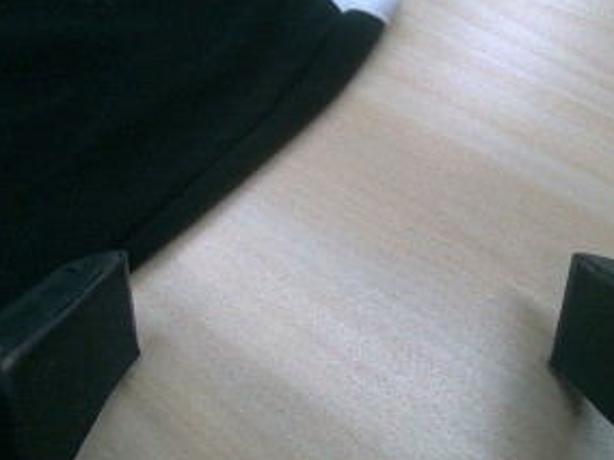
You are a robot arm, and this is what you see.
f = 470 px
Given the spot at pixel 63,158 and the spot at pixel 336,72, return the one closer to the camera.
spot at pixel 63,158

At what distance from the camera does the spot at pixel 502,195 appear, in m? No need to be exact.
0.13

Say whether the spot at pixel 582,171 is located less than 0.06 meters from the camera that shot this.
no

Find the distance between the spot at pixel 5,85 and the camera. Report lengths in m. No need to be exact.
0.13

